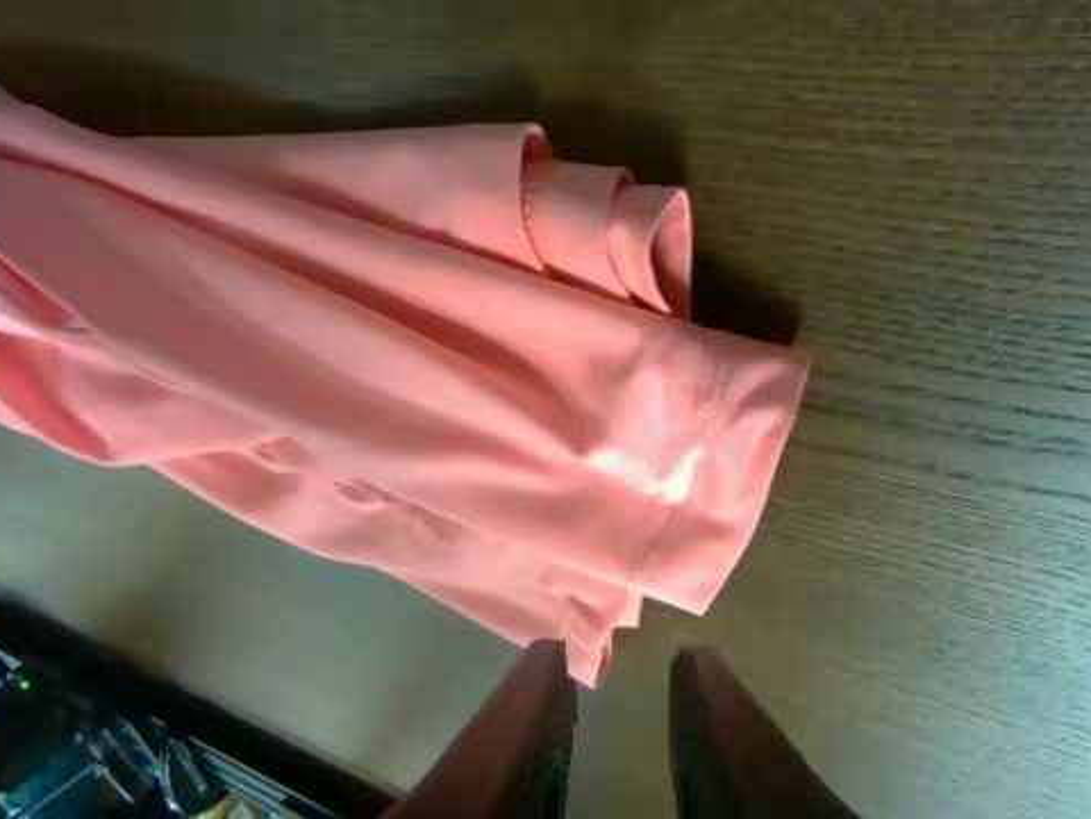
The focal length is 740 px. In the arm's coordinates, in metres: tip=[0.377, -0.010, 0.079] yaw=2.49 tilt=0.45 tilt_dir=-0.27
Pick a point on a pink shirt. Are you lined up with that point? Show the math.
Pink shirt: pixel (344, 321)
Spot straight below the gripper: (757, 415)
Gap right in the picture ≈ -0.100 m
Gap up in the picture ≈ 0.001 m
Picture right, in the arm's axes = (cos(yaw), sin(yaw)) = (cos(2.49), sin(2.49)) = (-0.795, 0.606)
Picture up, in the arm's axes = (-sin(yaw), cos(yaw)) = (-0.606, -0.795)
Move = gap right · picture right + gap up · picture up = -0.100 · (-0.795, 0.606) + 0.001 · (-0.606, -0.795) = (0.079, -0.061) m
Goal = tip + move = (0.377, -0.010) + (0.079, -0.061) = (0.456, -0.071) m
Length of the move = √(0.079² + (-0.061)²) = 0.100 m
Lined up (within 0.02 m)? 0.100 ≥ 0.02, so no
